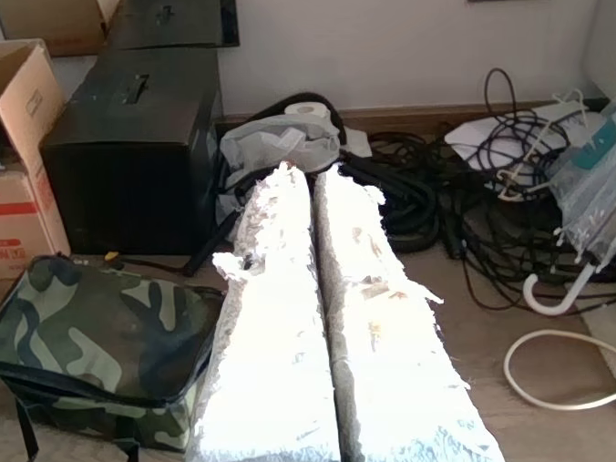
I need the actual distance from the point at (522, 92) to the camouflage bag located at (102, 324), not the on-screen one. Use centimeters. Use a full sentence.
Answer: Measured in 3D, the distance from the point at (522, 92) to the camouflage bag located at (102, 324) is 107.7 cm.
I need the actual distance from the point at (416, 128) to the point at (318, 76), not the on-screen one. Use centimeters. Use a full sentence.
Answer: Measured in 3D, the distance from the point at (416, 128) to the point at (318, 76) is 26.6 cm.
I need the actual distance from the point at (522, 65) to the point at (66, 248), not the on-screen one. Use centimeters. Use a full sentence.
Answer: Measured in 3D, the distance from the point at (522, 65) to the point at (66, 248) is 104.3 cm.
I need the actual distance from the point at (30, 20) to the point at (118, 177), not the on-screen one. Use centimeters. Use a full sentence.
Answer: Measured in 3D, the distance from the point at (30, 20) to the point at (118, 177) is 57.6 cm.
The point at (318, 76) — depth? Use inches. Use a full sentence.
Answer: From the viewpoint of this photo, the point at (318, 76) is 52.0 in away.
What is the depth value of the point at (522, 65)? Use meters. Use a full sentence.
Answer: The distance between the lens and the point at (522, 65) is 1.344 m.
